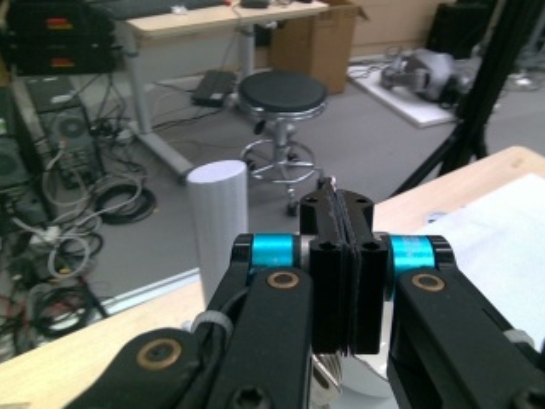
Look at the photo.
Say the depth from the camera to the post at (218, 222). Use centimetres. Approx. 12.8 centimetres
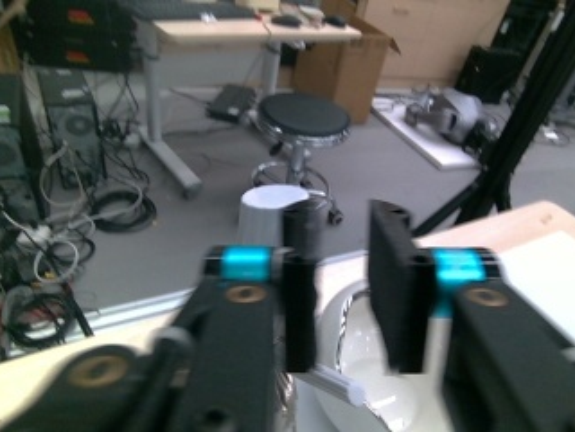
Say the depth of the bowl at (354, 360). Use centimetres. Approx. 33.6 centimetres
